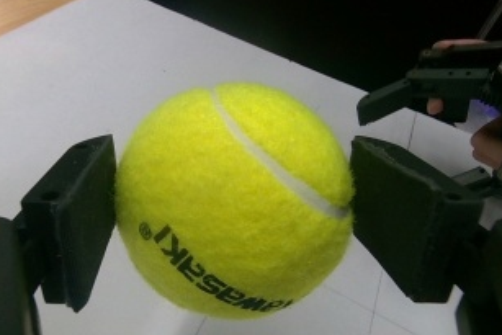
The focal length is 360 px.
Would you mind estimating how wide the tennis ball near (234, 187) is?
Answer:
6.4cm
